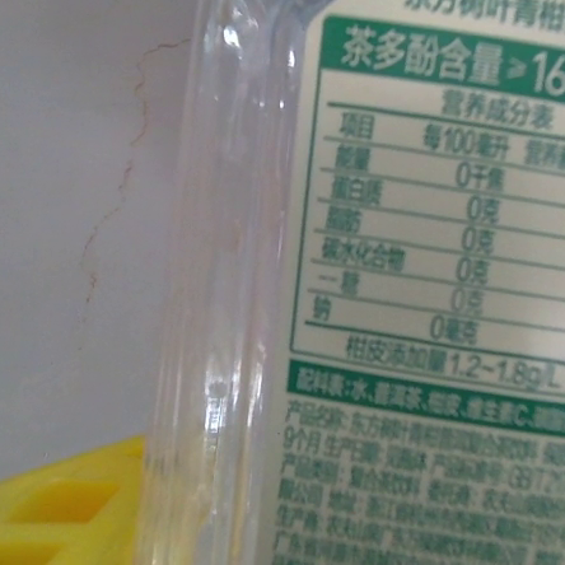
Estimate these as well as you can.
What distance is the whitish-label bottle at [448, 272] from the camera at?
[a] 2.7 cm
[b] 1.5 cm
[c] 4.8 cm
[c]
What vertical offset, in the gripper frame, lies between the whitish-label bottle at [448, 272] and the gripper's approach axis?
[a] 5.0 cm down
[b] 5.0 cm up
[b]
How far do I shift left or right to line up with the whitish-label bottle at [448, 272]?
0.8 cm to the right
